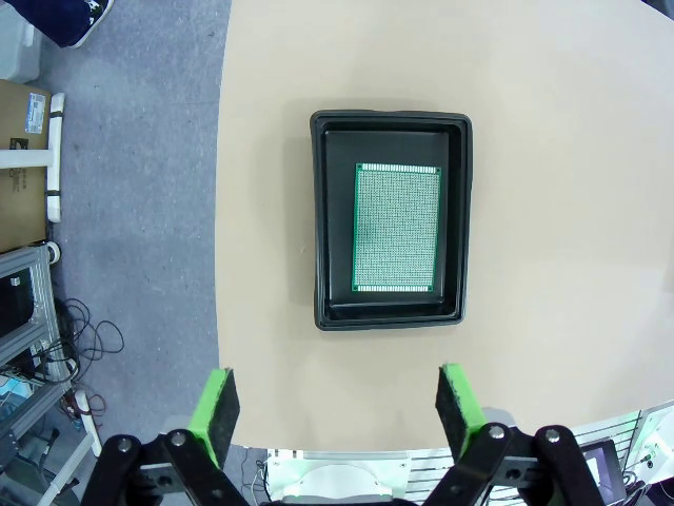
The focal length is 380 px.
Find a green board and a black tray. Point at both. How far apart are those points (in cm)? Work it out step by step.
Green board: at (396, 211), depth ≈ 34.5 cm
Black tray: at (348, 137), depth ≈ 32.7 cm
Difference across the image ≈ 7.9 cm
Depth difference = 34.5 − 32.7 = 1.8 cm
Distance = √(difference across the image² + depth difference²) = √(7.9² + 1.8²) = 8.1 cm
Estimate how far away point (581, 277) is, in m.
0.37
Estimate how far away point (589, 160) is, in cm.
34.1
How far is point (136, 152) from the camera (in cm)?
114.5
